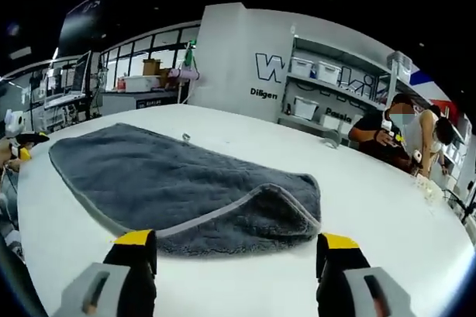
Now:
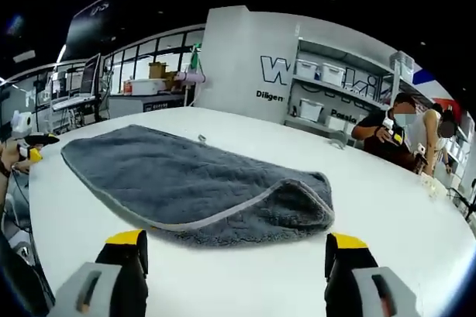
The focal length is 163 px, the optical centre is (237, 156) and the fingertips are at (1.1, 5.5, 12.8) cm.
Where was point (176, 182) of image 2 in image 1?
[153, 184]
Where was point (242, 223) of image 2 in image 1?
[215, 232]
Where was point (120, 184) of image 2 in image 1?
[98, 186]
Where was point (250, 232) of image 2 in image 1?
[223, 242]
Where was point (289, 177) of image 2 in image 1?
[272, 180]
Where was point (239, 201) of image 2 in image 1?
[217, 206]
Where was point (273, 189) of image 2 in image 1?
[252, 195]
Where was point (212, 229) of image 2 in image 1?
[180, 238]
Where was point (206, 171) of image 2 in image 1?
[184, 173]
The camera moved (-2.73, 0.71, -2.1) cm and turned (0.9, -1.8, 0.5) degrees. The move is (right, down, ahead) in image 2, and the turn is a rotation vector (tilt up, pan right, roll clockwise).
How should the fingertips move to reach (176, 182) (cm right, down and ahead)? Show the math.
In image 1: (153, 184)
Lens distortion: too large to triangulate
Depth by eye ≈ 27.4 cm
Right of the camera ≈ -10.9 cm
Down from the camera ≈ 4.7 cm
From the fingertips = (right, down, depth) − fingertips = (-10.9, 4.7, 27.4) − (1.1, 5.5, 12.8) = (-12.0, -0.8, 14.6) cm
If I closed now, would that point be between the fingertips? no
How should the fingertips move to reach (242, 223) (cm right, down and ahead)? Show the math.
In image 1: (215, 232)
Lens distortion: too large to triangulate
Depth by eye ≈ 20.5 cm
Right of the camera ≈ 0.6 cm
Down from the camera ≈ 9.0 cm
From the fingertips = (right, down, depth) − fingertips = (0.6, 9.0, 20.5) − (1.1, 5.5, 12.8) = (-0.5, 3.5, 7.7) cm
If I closed now, would that point be between the fingertips? no
